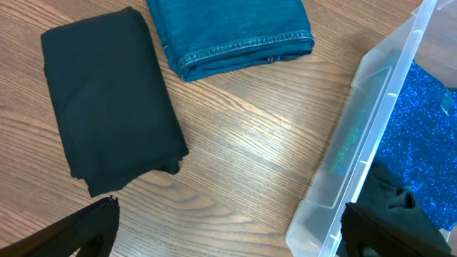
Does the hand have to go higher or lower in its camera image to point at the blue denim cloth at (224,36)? Up.
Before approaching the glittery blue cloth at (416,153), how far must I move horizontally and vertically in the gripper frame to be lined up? Right 0.268 m, then down 0.103 m.
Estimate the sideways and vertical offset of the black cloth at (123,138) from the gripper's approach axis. Left 0.138 m, then down 0.071 m.
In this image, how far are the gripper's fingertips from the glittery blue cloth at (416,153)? Approximately 0.356 m.
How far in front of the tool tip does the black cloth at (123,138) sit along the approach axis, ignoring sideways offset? Approximately 0.193 m.
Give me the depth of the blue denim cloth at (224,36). Approximately 0.311 m.
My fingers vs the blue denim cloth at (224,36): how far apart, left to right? Left 0.007 m.
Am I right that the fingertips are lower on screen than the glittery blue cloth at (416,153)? Yes.
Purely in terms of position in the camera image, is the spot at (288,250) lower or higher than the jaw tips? Lower.
